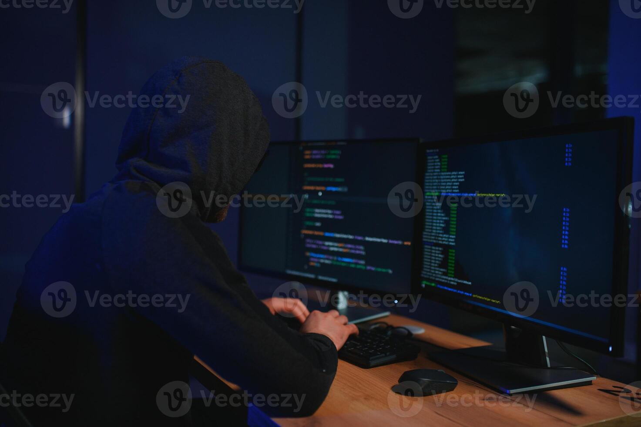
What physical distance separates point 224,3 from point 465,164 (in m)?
1.32

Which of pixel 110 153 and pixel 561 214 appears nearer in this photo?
pixel 561 214

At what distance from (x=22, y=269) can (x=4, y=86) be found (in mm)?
618

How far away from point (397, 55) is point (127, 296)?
2008 mm

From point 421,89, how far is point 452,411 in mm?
1930

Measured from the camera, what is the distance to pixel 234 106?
38.1 inches

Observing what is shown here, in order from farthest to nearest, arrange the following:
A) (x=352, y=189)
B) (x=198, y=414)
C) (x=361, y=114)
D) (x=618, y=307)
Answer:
(x=361, y=114) > (x=352, y=189) > (x=198, y=414) > (x=618, y=307)

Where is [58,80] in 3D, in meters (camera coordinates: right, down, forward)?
(-0.92, -0.47, 1.68)

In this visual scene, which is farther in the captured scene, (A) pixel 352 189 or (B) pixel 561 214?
(A) pixel 352 189

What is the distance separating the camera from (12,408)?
2.22 ft

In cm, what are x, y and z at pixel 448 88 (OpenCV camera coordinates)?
(69, -68, 261)

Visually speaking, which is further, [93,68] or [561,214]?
[93,68]

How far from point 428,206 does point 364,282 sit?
1.07 ft

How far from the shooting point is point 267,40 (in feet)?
6.84

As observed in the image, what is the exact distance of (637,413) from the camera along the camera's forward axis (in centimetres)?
88

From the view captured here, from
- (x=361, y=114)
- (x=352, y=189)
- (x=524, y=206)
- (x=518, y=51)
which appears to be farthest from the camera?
(x=518, y=51)

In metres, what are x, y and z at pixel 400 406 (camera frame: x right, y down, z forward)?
(0.15, 0.37, 0.91)

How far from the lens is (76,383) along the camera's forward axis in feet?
2.74

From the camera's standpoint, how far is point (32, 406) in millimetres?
792

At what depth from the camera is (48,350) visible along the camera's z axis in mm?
845

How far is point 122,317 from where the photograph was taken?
82cm

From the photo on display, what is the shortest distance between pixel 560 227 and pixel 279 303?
783 millimetres

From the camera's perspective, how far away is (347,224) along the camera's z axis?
1.52 metres
